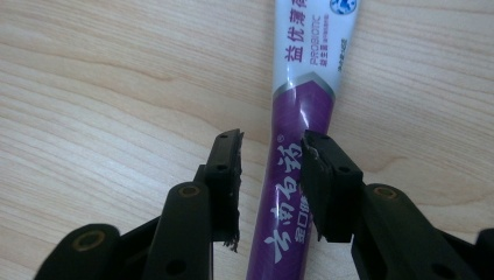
In terms of distance from the camera, does the purple-and-white toothpaste tube seen at (294, 144) exceed point (223, 62)? Write 1 for yes and 0 for no.
0
Depth difference? point (40, 39) vs. point (298, 44). In cm, please. Say it as you would aloud.
Three centimetres.
How far back from the lens is point (40, 76), in cm? Say it as you would aloud.
Fifteen centimetres.
Is point (442, 25) in excess of 5.4 centimetres from the lens? Write 1 for yes and 0 for no.
1
